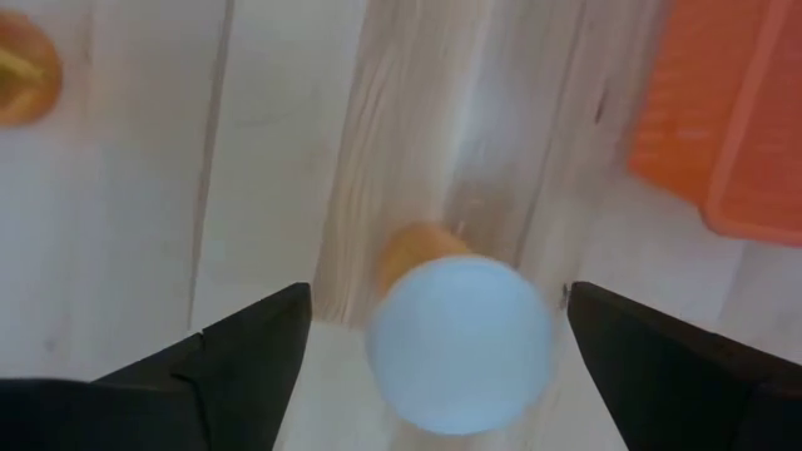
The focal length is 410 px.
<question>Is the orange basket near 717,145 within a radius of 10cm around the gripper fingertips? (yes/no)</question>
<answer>yes</answer>
